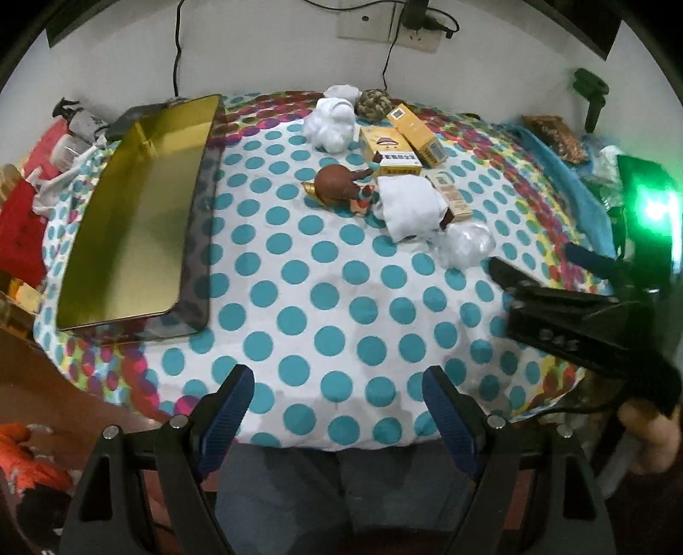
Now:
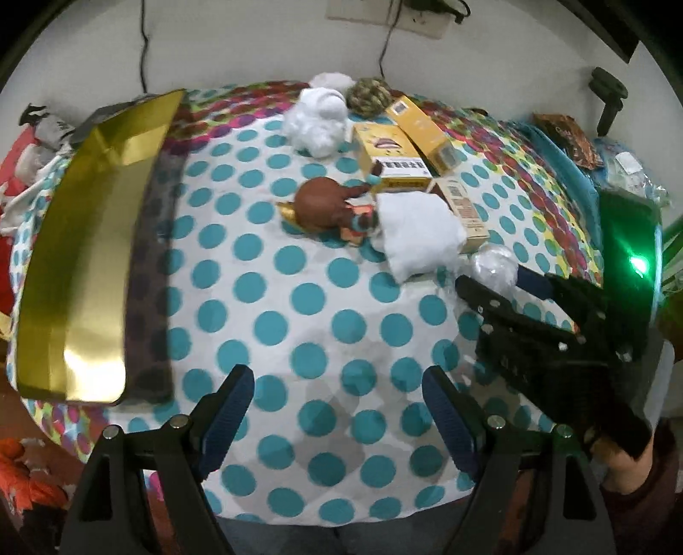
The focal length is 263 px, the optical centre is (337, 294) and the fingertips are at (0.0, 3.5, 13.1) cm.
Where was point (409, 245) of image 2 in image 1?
[402, 212]
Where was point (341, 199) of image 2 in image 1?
[350, 180]
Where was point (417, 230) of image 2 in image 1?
[408, 201]
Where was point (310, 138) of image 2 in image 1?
[325, 138]
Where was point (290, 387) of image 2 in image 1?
[308, 315]
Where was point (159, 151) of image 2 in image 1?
[205, 143]
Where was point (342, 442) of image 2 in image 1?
[350, 363]
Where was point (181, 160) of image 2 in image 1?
[218, 152]
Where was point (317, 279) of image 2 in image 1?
[332, 239]
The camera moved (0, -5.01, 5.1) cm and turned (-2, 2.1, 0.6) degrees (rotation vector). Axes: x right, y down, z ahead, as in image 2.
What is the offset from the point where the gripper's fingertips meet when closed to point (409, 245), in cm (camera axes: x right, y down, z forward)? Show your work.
Same point in image 1: (402, 212)
Lens distortion: too large to triangulate
Depth by eye ≈ 17.0 cm
Right of the camera ≈ 4.8 cm
Down from the camera ≈ -3.3 cm
Offset = (right, down, depth) − fingertips = (4.8, -3.3, 17.0) − (0.0, 3.5, 13.1) = (4.8, -6.8, 3.9) cm
Between the fingers? no
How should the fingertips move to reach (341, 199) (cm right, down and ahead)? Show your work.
Same point in image 1: (350, 180)
Lens distortion: too large to triangulate
Depth by eye ≈ 17.7 cm
Right of the camera ≈ 0.3 cm
Down from the camera ≈ -6.7 cm
Offset = (right, down, depth) − fingertips = (0.3, -6.7, 17.7) − (0.0, 3.5, 13.1) = (0.3, -10.2, 4.6) cm
Between the fingers? no
